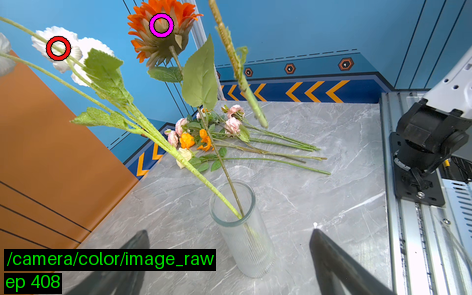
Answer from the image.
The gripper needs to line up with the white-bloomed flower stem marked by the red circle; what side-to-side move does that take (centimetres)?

Best guess: 22.8 cm left.

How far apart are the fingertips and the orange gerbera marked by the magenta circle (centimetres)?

It measures 24.9 cm.

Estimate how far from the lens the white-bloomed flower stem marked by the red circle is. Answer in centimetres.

I'd estimate 22.3 cm.

